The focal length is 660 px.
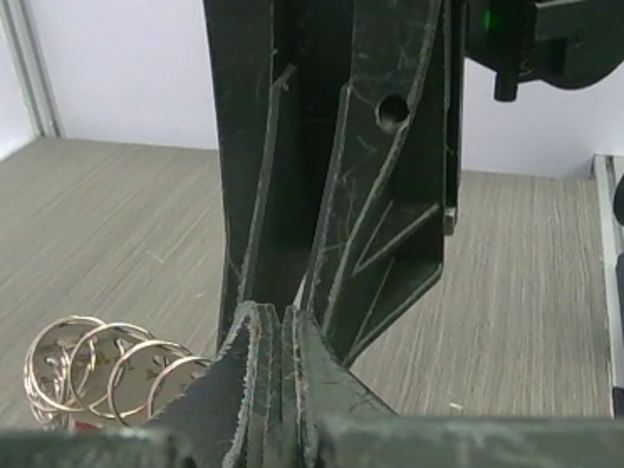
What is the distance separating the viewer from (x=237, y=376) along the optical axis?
100mm

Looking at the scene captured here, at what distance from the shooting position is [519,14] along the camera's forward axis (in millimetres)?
256

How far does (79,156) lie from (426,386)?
0.563m

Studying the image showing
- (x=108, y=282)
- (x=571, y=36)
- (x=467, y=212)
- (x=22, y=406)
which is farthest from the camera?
(x=467, y=212)

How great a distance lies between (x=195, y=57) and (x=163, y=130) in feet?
0.381

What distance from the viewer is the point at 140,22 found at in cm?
80.3

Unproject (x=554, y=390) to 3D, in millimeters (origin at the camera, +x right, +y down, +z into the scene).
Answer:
(160, 103, 437)

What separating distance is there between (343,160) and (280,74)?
33 mm

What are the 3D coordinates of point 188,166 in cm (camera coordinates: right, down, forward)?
(-14.6, -7.9, 77.6)

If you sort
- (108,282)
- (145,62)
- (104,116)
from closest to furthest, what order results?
(108,282) < (145,62) < (104,116)

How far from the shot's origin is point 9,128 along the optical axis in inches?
34.49

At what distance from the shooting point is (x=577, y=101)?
0.709 meters

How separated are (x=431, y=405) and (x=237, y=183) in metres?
0.298

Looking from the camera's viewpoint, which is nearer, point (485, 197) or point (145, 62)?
point (485, 197)

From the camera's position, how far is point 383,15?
0.553 ft

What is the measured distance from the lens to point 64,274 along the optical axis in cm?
59.2

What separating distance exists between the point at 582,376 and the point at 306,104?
1.118 ft

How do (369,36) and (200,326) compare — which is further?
(200,326)

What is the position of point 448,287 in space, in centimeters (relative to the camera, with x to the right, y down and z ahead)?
(11.2, 4.4, 54.3)

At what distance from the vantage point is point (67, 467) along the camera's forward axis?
1.28 inches

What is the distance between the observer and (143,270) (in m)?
0.587
